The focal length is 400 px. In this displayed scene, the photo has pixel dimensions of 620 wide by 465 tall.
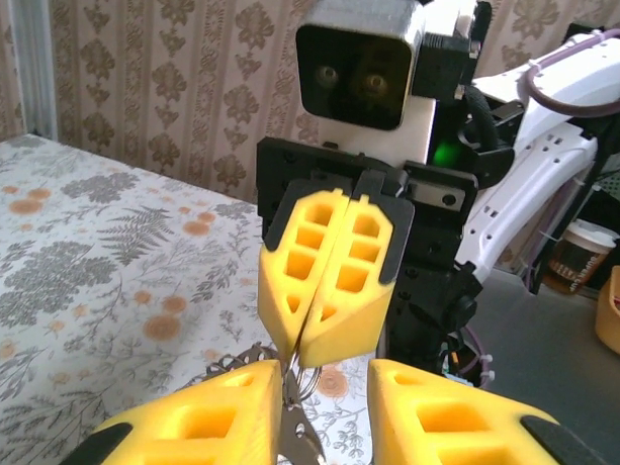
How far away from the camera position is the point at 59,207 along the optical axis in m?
0.59

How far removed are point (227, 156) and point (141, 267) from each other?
1.086 ft

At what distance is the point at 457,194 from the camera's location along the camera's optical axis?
0.17 m

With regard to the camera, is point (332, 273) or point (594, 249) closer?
point (332, 273)

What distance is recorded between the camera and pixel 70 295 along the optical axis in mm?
459

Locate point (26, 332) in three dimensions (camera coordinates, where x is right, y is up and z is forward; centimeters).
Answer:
(-29.0, -10.2, 40.5)

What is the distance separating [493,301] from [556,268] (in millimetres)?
188

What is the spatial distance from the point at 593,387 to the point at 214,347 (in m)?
0.53

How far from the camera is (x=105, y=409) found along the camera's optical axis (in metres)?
0.36

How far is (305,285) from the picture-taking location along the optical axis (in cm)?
13.5

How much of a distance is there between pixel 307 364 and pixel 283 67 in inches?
25.61

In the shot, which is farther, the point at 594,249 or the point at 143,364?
the point at 594,249

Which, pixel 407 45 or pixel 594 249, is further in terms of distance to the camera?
pixel 594 249

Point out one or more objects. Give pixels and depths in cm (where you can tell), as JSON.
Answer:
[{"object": "key blade", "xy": [299, 445]}, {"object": "keyring", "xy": [306, 382]}, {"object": "paper cup", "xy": [577, 255], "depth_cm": 72.0}]

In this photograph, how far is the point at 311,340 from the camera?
0.410 feet

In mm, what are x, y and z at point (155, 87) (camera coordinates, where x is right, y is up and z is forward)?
(-292, 275, 747)

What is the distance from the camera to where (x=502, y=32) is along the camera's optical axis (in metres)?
0.61

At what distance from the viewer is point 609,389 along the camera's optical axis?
0.55m
